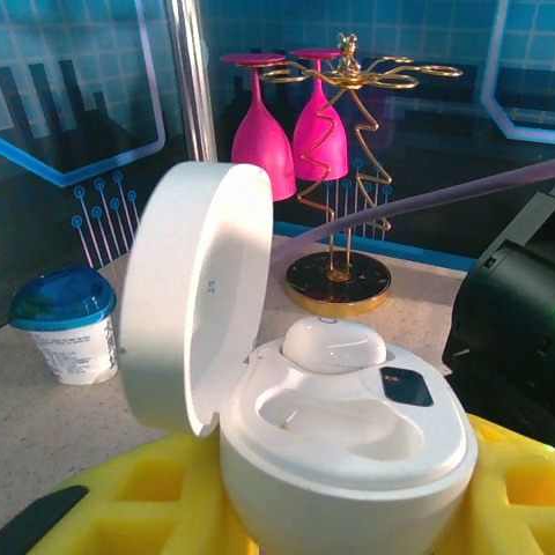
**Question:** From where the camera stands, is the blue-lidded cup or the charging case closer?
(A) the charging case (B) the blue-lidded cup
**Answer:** (A)

